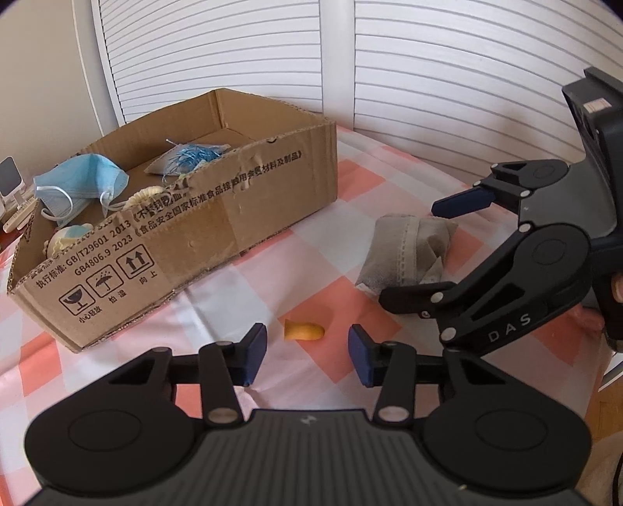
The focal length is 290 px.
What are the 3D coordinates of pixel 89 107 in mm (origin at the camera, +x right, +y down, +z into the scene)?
(-700, -495, 633)

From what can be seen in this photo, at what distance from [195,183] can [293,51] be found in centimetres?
38.8

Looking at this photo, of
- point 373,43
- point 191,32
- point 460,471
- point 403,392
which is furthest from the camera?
point 191,32

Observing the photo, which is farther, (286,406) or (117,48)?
(117,48)

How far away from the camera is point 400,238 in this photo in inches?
7.12

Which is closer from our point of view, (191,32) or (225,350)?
(225,350)

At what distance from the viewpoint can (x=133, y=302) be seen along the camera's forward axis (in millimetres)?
172

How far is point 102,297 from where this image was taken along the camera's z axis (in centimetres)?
15.3

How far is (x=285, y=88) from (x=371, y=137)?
0.611 feet

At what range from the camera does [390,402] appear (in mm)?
64

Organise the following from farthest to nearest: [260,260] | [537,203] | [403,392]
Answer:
[260,260]
[537,203]
[403,392]

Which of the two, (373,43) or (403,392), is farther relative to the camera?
(373,43)

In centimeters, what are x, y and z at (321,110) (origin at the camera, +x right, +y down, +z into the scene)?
(2.3, -26.1, 45.4)

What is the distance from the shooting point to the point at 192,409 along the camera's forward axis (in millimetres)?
140

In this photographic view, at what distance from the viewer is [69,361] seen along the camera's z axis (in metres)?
0.157

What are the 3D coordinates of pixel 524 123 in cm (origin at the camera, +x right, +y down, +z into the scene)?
(28.7, -18.3, 26.9)

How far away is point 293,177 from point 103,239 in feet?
0.437

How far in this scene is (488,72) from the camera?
253 mm

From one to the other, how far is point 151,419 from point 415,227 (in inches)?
7.09

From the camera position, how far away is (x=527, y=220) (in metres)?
0.125

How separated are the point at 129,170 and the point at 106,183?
0.109m

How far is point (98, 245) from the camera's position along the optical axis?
0.438 feet

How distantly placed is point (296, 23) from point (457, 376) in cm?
50.5
